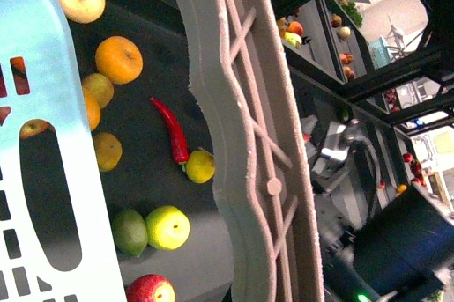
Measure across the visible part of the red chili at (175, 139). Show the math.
Physical size ≈ 13.0 cm
Edges: (161, 102), (184, 162)
Size in pixels = sqrt((184 - 161)^2 + (162 - 102)^2) = 64 px
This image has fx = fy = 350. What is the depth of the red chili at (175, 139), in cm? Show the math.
Depth = focal length * physical size / size in pixels = 350 * 13.0 / 64 = 71.1 cm
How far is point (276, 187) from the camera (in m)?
0.066
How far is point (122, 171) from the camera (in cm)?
60.6
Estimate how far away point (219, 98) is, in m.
0.067
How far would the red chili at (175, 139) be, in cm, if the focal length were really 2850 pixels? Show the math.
Depth = focal length * physical size / size in pixels = 2850 * 13.0 / 64 = 578.9 cm
